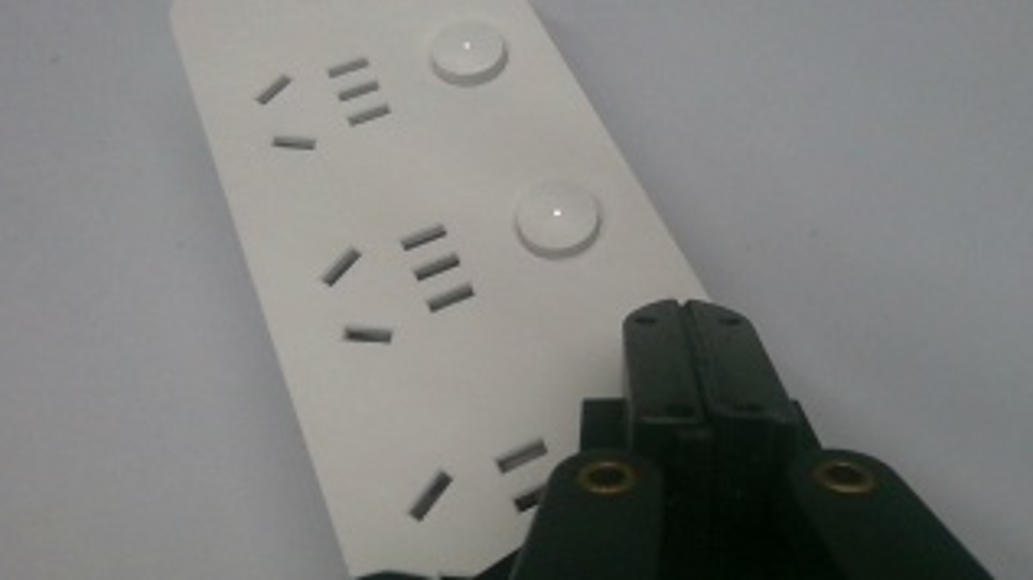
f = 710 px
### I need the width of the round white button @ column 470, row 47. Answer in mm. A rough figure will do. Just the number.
15

